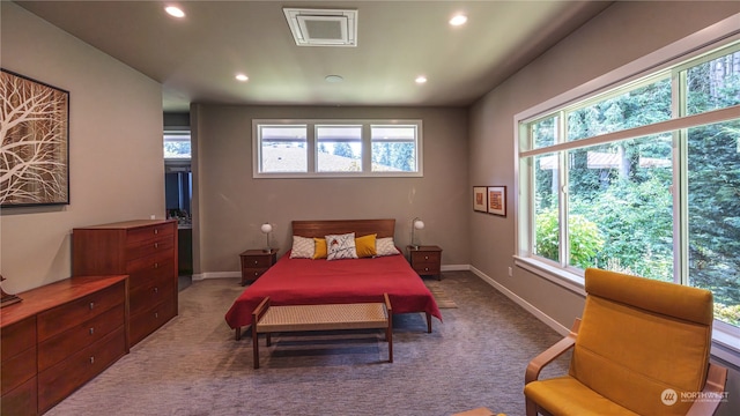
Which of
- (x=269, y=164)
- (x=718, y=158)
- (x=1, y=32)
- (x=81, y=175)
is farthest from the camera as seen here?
(x=269, y=164)

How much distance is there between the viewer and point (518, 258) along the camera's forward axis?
3.59 metres

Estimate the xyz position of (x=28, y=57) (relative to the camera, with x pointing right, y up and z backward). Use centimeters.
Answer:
(-280, 124, -231)

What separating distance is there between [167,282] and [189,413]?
1782 mm

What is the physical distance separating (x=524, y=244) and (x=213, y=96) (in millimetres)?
5001

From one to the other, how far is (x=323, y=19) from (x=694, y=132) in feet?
9.27

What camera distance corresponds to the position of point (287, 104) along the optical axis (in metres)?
4.87

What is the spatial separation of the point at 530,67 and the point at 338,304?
11.3 ft

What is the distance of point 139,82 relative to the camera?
11.4 feet

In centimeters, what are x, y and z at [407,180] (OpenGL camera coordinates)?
(69, 50, -517)

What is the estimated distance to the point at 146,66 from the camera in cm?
334

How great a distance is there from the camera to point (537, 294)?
325cm

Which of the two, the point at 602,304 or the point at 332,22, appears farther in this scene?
the point at 332,22

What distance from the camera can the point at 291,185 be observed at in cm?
502

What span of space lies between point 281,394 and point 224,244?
3.50 meters

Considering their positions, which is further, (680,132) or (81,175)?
(81,175)

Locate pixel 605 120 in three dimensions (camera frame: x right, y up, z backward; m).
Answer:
(2.08, 0.77, -2.50)

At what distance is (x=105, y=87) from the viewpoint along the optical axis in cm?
301

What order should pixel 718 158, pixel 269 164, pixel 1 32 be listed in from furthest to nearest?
pixel 269 164 → pixel 1 32 → pixel 718 158

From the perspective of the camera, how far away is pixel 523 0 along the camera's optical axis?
2.24 meters

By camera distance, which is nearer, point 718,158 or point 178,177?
point 718,158

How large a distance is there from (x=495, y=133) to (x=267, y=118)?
3.76 m

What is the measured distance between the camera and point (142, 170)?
11.5ft
